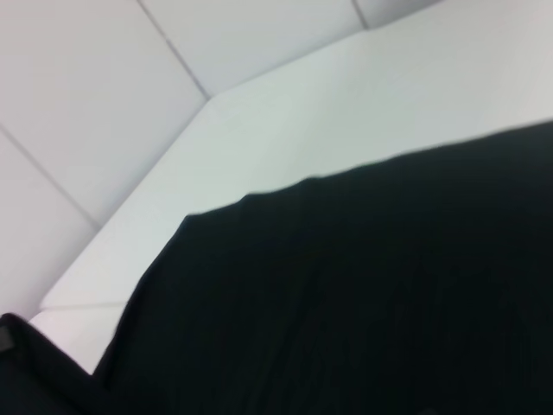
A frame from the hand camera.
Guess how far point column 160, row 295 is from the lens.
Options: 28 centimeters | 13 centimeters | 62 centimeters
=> 62 centimeters
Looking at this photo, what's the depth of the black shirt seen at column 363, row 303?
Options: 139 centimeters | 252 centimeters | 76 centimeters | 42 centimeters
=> 42 centimeters
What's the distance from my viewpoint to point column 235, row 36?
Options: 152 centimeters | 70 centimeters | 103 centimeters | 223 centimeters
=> 103 centimeters
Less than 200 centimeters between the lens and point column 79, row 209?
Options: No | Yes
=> Yes
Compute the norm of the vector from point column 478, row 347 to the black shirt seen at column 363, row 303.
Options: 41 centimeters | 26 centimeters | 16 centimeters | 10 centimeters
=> 10 centimeters
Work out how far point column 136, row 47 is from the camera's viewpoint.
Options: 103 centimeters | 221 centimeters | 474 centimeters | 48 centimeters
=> 103 centimeters
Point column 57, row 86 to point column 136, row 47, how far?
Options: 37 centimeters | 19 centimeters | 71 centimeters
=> 19 centimeters
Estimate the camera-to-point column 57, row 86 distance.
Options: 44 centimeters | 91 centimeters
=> 91 centimeters
